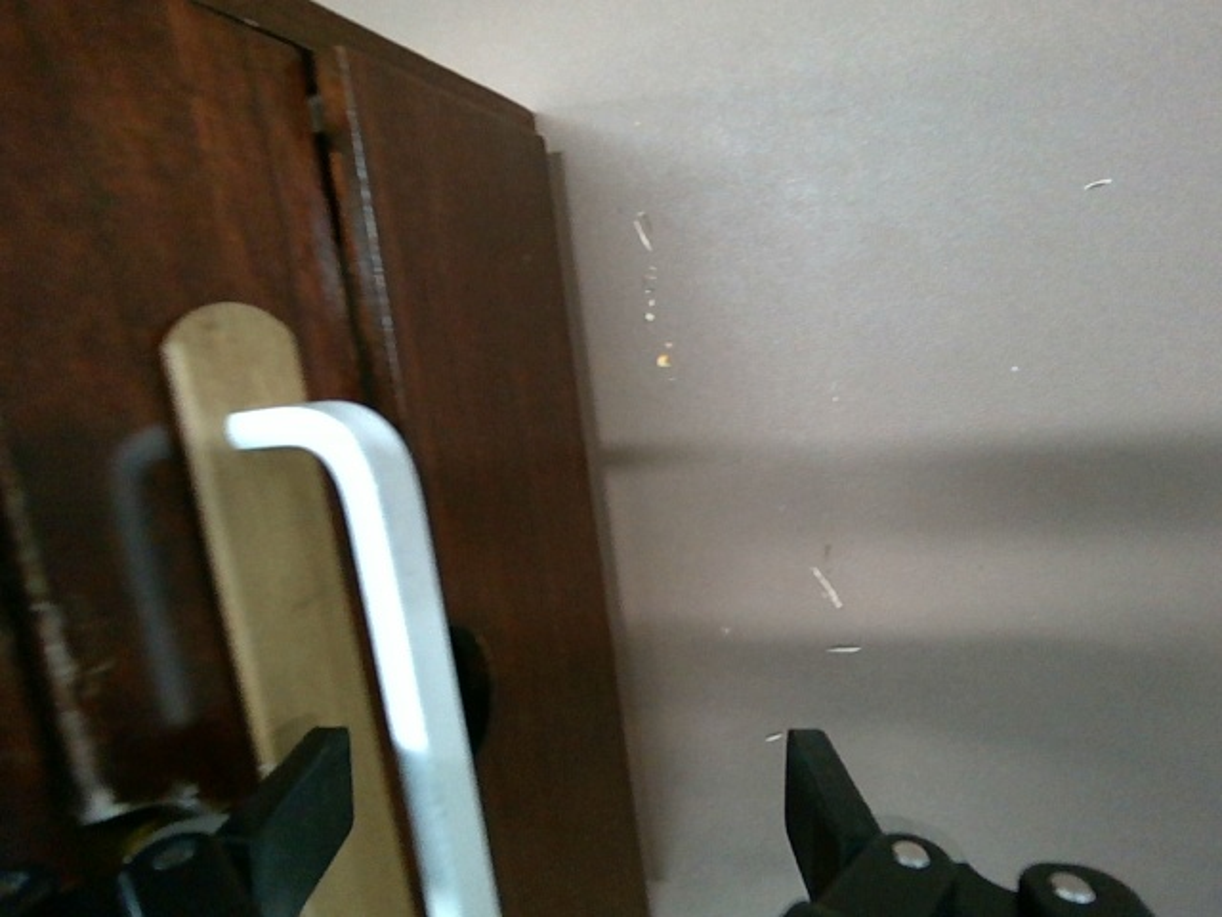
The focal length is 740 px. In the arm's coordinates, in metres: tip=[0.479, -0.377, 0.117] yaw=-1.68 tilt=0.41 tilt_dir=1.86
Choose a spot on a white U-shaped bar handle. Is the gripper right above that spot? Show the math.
White U-shaped bar handle: pixel (371, 467)
Going straight down, the gripper lands at: (713, 557)
Error right in the image ≈ -0.025 m
Error up in the image ≈ 0.068 m
Image right, in the arm's axes = (cos(yaw), sin(yaw)) = (cos(-1.68), sin(-1.68)) = (-0.109, -0.994)
Image up, in the arm's axes = (-sin(yaw), cos(yaw)) = (0.994, -0.109)
Move = error right × image right + error up × image up = -0.025 × (-0.109, -0.994) + 0.068 × (0.994, -0.109) = (0.070, 0.017) m
New position = tip + move = (0.479, -0.377) + (0.070, 0.017) = (0.549, -0.360) m
Distance to move = √(0.070² + 0.017²) = 0.072 m
Lined up (within 0.02 m)? 0.072 ≥ 0.02, so no
